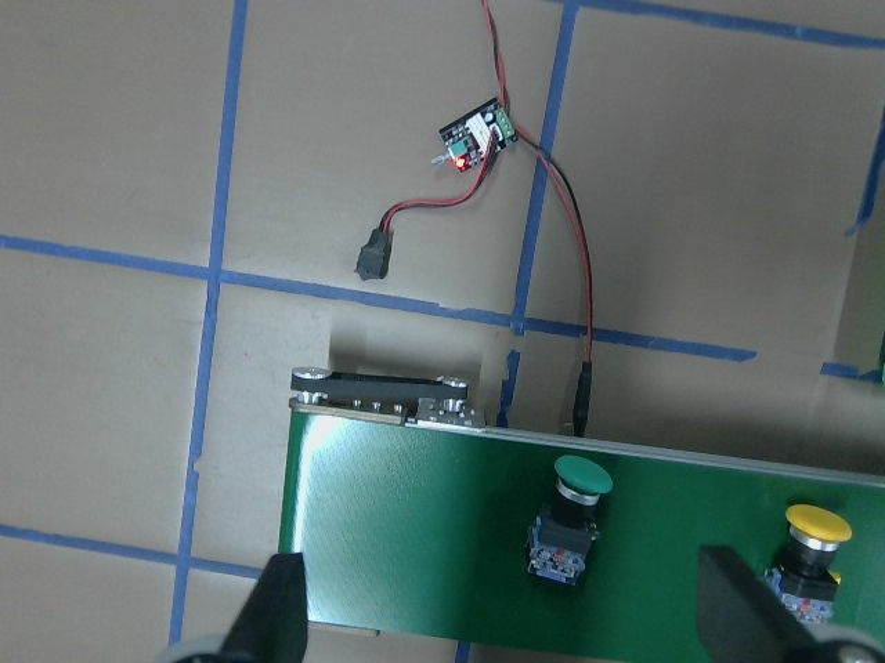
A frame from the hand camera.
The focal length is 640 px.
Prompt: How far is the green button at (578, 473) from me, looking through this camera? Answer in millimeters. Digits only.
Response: 413

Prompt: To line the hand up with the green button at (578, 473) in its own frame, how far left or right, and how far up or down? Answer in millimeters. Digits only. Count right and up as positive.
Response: (+71, -61)

